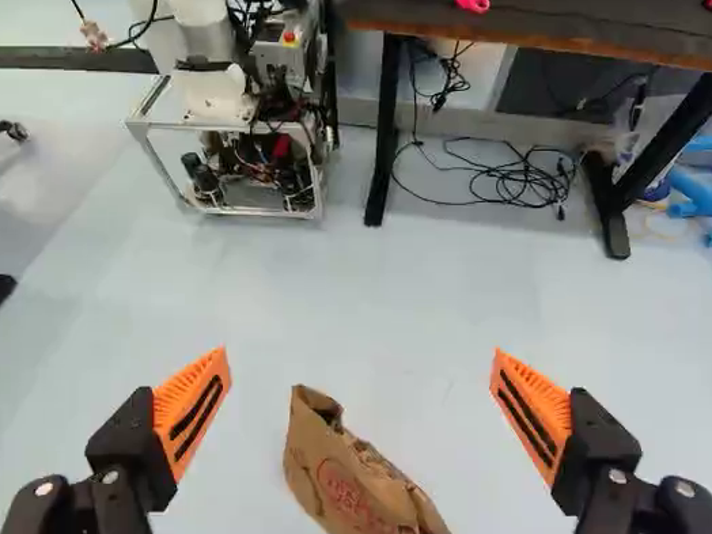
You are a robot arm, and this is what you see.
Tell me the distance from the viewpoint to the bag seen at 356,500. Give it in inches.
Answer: 22.1 in
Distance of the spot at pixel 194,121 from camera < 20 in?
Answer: no
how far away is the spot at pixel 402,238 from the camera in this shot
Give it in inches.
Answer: 44.9 in
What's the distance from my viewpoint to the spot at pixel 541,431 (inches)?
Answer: 4.9 in
